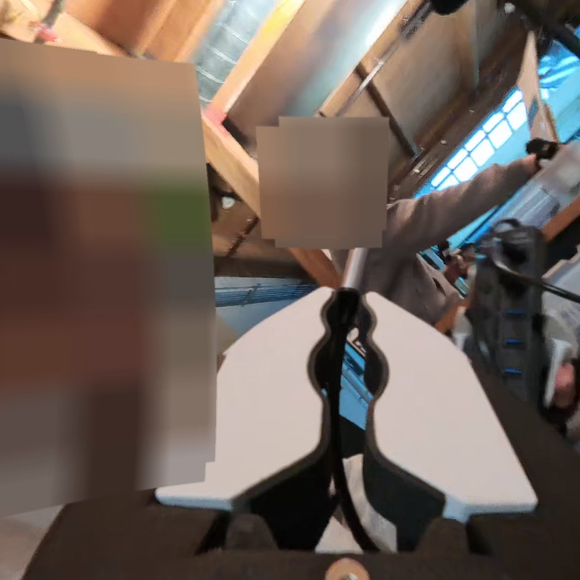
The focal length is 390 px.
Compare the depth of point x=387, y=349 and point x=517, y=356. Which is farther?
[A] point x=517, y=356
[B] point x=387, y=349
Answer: A
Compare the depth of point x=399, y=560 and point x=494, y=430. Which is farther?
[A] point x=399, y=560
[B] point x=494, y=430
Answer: B
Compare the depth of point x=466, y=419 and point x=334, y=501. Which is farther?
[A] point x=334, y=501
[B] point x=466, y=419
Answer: A
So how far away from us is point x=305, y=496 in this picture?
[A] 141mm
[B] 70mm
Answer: B
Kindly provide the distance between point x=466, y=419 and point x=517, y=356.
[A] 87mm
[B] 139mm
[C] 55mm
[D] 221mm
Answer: D
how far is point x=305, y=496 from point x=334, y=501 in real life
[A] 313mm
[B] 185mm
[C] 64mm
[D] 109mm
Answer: A
